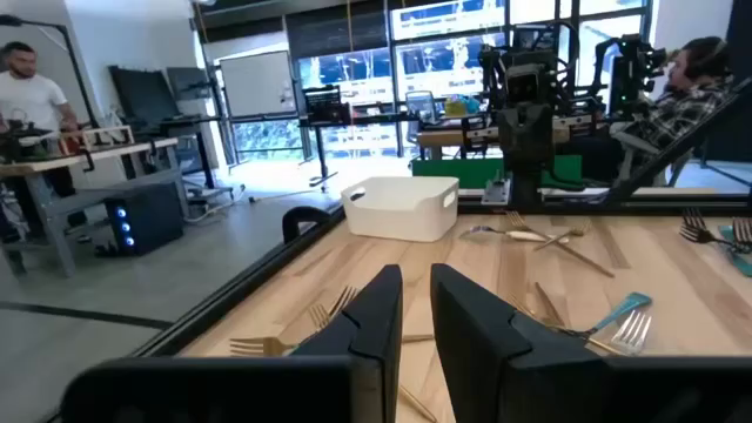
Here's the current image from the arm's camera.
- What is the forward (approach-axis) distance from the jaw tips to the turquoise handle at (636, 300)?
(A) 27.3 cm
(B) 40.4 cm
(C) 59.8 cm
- A
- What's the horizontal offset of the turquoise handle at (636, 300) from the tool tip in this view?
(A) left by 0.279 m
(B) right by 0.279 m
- B
